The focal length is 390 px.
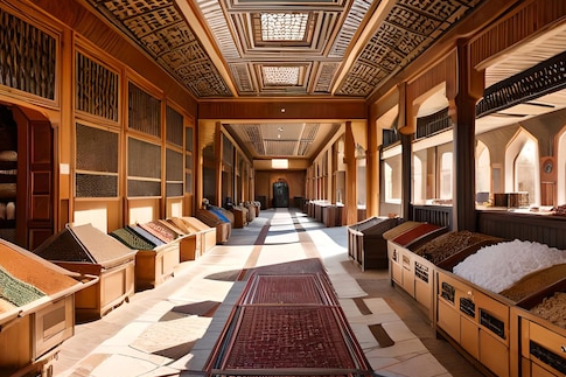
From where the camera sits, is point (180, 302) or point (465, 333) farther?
point (180, 302)

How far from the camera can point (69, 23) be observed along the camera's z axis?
4.48 meters

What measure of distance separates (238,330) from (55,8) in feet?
13.4

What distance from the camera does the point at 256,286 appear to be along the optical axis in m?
5.81

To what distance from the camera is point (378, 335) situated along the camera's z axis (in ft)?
12.8

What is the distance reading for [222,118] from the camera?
1042cm

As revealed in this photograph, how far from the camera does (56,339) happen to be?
3048mm

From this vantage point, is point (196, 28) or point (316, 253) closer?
point (196, 28)

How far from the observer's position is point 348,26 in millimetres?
6123

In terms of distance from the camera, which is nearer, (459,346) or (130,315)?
(459,346)

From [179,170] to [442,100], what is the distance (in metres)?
6.36

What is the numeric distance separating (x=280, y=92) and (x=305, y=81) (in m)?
1.06

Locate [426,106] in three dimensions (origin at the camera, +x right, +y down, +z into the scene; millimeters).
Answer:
(3646, -2087, 10104)

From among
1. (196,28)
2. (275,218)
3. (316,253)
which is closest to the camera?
(196,28)

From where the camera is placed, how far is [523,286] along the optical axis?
2919 millimetres

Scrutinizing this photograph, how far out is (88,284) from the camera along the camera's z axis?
3366 mm

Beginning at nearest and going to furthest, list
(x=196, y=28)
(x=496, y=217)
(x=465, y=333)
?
(x=465, y=333) < (x=496, y=217) < (x=196, y=28)

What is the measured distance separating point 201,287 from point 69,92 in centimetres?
322

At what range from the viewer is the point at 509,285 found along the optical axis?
3.00m

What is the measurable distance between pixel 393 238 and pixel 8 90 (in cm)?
536

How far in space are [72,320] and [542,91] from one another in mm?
6922

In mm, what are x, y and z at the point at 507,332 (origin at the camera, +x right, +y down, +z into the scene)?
(1513, 974, 2711)

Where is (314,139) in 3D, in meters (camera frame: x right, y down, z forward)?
(1.48, -2.35, 18.65)
